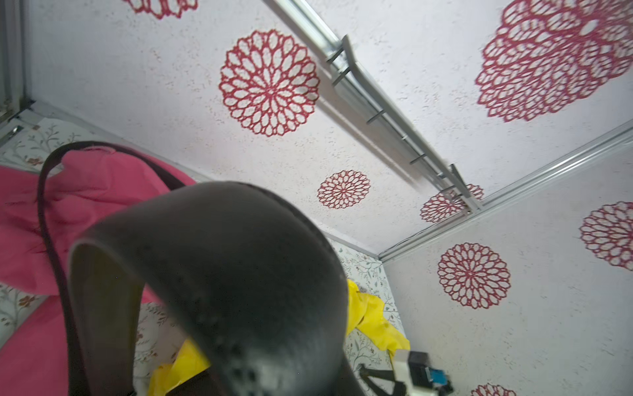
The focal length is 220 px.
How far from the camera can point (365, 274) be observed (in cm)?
81.6

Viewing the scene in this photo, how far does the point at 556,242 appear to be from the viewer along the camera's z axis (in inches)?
25.41

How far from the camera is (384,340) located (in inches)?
26.40

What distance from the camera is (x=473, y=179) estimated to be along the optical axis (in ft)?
2.322

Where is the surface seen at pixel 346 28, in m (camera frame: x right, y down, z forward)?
(0.080, -0.278, 0.392)

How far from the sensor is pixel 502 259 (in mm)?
721

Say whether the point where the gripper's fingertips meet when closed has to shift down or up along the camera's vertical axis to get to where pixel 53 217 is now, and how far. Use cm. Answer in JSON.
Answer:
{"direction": "up", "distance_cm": 2.3}

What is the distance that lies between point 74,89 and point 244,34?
1.142 feet

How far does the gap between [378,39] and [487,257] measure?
762 mm

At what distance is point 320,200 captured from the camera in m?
0.719

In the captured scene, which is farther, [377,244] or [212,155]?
[377,244]

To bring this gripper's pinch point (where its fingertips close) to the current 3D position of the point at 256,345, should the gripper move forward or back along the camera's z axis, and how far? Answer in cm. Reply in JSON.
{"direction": "back", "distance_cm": 4.6}

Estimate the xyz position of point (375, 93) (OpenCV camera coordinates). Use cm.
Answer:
(11.6, -15.1, 34.6)

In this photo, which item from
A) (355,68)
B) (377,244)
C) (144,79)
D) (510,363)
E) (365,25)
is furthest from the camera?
(377,244)

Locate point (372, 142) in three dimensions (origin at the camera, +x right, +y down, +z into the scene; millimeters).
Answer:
(186, -133, 581)

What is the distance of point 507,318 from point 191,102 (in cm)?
102.9

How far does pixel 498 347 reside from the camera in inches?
26.11

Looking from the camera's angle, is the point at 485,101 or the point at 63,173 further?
the point at 485,101

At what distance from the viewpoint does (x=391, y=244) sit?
95.6cm

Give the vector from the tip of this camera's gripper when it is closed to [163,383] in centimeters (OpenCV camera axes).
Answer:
(-18.8, 19.0, 20.7)

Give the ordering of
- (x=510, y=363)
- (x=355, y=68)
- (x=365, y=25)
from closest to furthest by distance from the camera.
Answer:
(x=355, y=68)
(x=365, y=25)
(x=510, y=363)

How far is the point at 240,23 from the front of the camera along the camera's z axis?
0.379 meters

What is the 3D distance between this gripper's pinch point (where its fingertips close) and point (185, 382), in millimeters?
80

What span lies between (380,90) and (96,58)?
49.9 centimetres

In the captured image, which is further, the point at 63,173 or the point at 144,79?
the point at 144,79

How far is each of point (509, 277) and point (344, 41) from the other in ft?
2.704

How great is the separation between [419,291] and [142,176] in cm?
98.4
